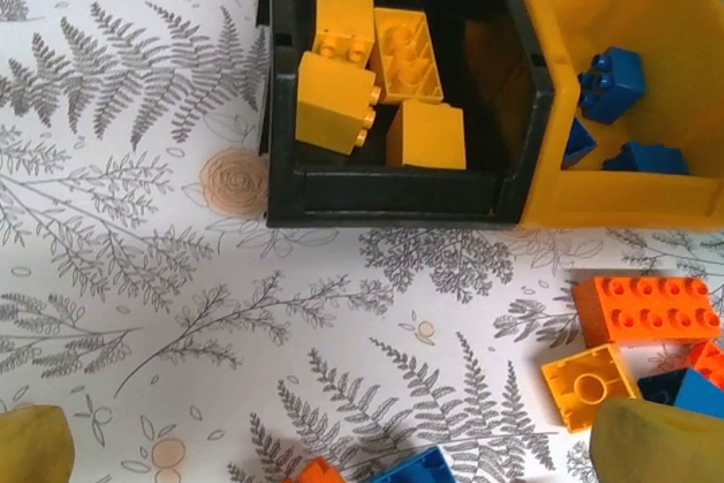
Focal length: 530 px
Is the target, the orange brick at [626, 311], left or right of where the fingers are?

Hmm, right.

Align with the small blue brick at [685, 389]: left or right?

The small blue brick at [685, 389]? right.

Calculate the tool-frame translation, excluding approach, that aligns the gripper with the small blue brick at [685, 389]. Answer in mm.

Move the gripper 157 millimetres to the right and 88 millimetres down.

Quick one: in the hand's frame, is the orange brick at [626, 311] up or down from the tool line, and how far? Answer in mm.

In the gripper frame, the vertical correction needed to align with the orange brick at [626, 311] is 69 millimetres down.

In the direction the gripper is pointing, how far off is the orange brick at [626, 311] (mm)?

138 millimetres or so.

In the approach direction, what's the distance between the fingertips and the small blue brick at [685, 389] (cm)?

Estimated 10.6 centimetres.

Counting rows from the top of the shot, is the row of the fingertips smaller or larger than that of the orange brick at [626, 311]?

The row number is larger for the fingertips.

